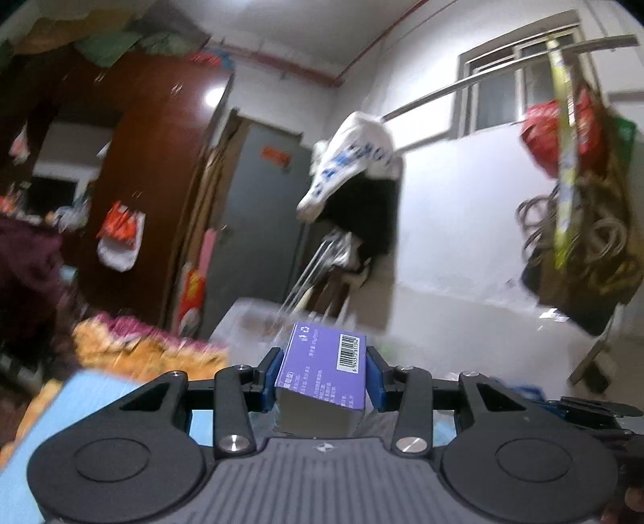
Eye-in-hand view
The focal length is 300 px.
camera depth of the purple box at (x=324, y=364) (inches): 4.9
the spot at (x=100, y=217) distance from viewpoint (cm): 181.8
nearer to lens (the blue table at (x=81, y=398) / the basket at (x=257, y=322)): blue table
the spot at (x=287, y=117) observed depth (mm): 2756
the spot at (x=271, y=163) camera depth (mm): 2586
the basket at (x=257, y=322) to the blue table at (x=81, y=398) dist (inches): 10.5
